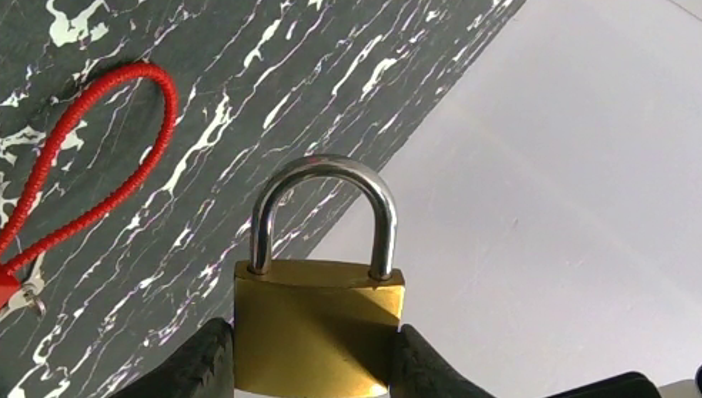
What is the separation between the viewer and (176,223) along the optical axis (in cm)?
37.6

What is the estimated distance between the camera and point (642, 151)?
717 millimetres

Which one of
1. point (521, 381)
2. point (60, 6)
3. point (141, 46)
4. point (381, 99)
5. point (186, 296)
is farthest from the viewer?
point (521, 381)

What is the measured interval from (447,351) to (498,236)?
15.0 cm

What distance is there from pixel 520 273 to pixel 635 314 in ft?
0.439

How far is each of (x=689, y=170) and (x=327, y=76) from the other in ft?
1.616

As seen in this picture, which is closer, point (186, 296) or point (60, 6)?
point (60, 6)

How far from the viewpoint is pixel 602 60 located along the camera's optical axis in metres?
0.736

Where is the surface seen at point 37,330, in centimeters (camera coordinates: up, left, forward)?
(-7.2, 17.3, 32.6)

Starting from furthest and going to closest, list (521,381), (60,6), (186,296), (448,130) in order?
(448,130)
(521,381)
(186,296)
(60,6)

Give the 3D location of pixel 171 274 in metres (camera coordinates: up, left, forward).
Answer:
(-0.053, 0.126, 0.426)

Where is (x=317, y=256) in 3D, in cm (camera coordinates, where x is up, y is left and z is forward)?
(-7.1, 4.1, 75.4)

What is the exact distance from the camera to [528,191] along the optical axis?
0.735 m

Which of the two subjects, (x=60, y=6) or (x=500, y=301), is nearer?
(x=60, y=6)

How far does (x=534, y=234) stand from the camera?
72.9cm

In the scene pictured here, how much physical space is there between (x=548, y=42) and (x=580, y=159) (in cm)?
14.2

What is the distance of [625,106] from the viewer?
726 millimetres

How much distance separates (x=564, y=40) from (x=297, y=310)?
0.698m

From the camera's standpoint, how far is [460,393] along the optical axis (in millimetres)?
95

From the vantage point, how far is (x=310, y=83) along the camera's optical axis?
0.400m

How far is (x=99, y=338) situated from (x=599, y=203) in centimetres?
56.1

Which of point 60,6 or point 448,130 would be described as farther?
point 448,130

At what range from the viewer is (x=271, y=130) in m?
0.398
